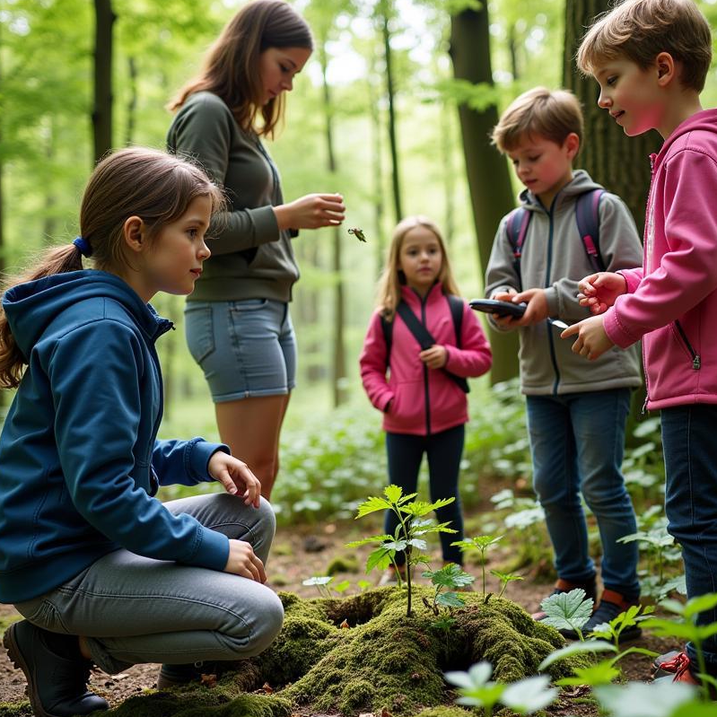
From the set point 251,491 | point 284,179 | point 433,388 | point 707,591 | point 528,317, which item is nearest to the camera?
point 707,591

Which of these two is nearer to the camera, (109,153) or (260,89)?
(109,153)

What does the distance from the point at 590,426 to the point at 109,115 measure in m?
7.05

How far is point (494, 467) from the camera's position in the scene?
612cm

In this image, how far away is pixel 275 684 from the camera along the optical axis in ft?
8.86

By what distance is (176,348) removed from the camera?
775 inches

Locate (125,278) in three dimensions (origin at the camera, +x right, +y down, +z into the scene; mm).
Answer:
(-787, -270, 2525)

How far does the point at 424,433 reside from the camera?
393cm

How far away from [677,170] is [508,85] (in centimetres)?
551

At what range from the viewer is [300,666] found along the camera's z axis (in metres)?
2.70

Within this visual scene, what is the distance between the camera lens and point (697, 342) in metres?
2.20

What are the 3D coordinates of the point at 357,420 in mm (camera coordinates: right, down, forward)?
(-8, 711, 8586)

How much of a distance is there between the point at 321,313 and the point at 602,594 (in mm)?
33632

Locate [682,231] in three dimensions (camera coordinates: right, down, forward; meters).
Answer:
(0.93, -0.36, 2.09)

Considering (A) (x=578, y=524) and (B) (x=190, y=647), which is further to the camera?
(A) (x=578, y=524)

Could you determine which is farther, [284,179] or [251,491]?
[284,179]

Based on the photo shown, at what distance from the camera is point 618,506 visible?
10.3 ft

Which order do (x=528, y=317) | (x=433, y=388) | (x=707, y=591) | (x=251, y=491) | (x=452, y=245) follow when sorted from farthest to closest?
1. (x=452, y=245)
2. (x=433, y=388)
3. (x=528, y=317)
4. (x=251, y=491)
5. (x=707, y=591)

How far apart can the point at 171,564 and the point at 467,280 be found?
69.0 feet

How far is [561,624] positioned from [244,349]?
1.68 m

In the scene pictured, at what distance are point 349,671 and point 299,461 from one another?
14.2 feet

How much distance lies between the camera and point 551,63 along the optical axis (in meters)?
15.2

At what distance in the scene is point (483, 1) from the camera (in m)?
6.79
